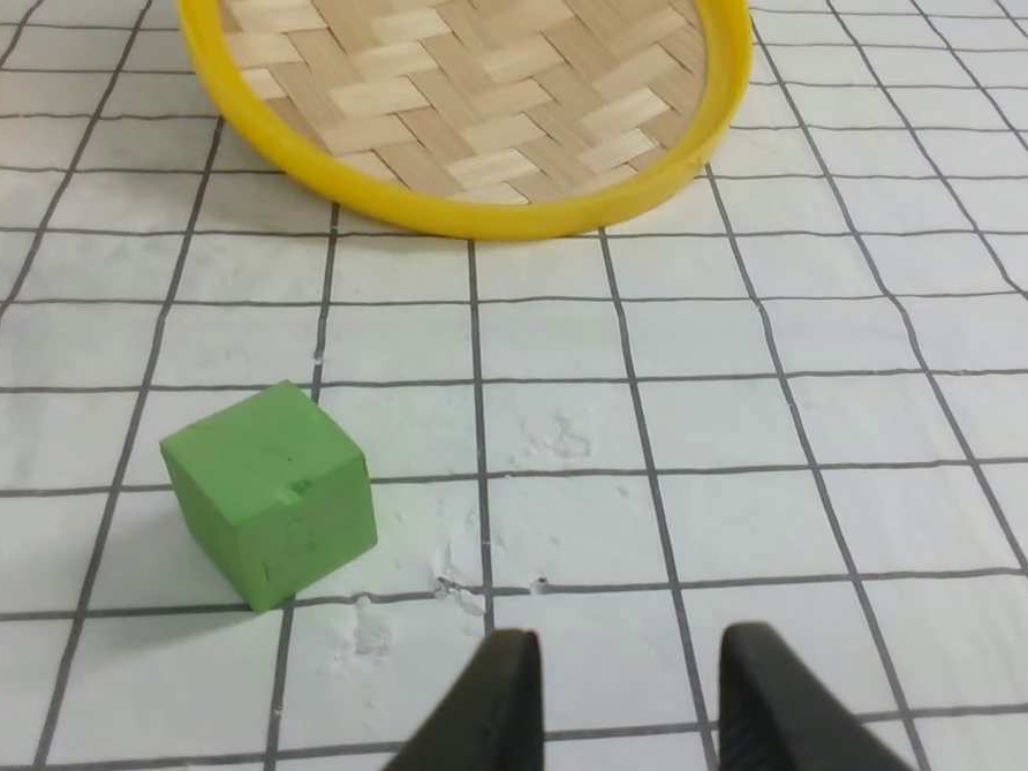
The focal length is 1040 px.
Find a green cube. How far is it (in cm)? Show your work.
Pixel: (267, 494)
Endpoints: (224, 409), (327, 574)
Size in pixels = sqrt((327 - 224)^2 + (574 - 409)^2) = 195 px
Actual size: about 4.6 cm
Distance = focal length * actual size / size in pixels = 1040 * 4.6 / 195 = 24.5 cm
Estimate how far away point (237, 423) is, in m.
0.242
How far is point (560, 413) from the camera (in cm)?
30.3
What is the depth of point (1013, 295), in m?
0.357
